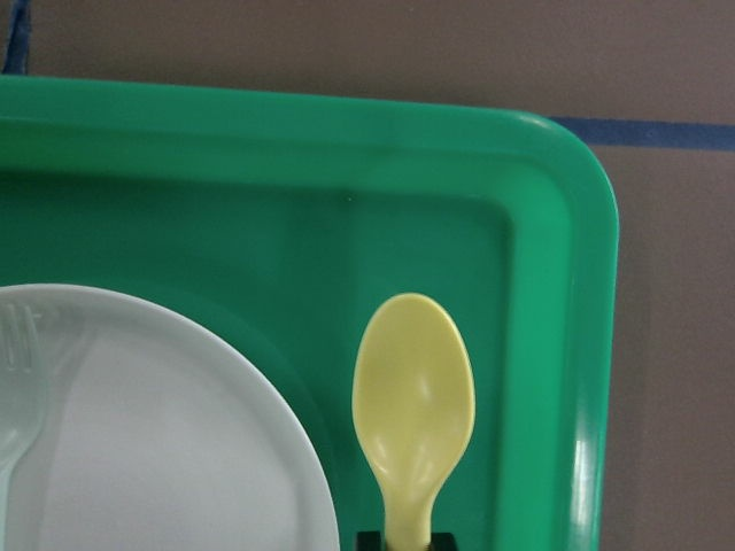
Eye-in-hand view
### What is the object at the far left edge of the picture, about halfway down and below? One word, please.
Fork

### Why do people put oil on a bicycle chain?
Oil reduces friction and helps keep the chain from wearing out and rusting.

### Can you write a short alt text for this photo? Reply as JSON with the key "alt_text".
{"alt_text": "Yellow spoon beside a white plate and pale fork on a green tray"}

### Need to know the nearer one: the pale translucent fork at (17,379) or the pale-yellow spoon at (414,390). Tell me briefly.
The pale-yellow spoon is closer to the camera.

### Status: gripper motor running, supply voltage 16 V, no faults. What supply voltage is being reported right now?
16 V

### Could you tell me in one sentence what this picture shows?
A green tray on a brown surface with blue lines holds a white plate with a pale fork on it, and a yellow spoon is to the right of the plate.

